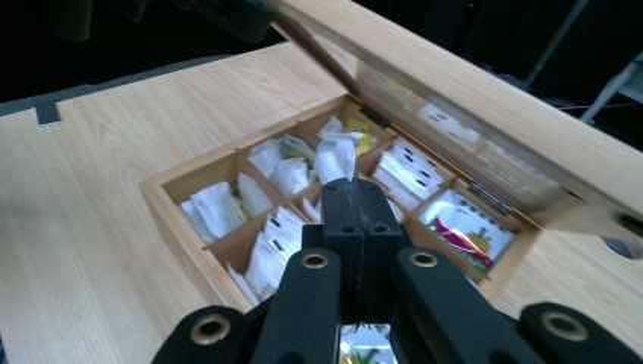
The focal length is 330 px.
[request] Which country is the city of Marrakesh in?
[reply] Marrakesh is in Morocco.
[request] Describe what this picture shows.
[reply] A black robotic gripper holds a small white item above an open wooden box whose compartments are filled with small packets, on a light wood-patterned table.
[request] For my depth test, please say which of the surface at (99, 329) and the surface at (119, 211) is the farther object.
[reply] surface at (119, 211)
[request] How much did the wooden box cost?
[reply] The photo can't tell.
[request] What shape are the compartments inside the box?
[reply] They are rectangular.
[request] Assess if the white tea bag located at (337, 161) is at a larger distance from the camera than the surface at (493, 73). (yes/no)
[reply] No.
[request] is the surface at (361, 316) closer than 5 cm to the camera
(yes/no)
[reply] No.
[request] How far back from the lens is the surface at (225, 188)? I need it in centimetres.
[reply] 29.0
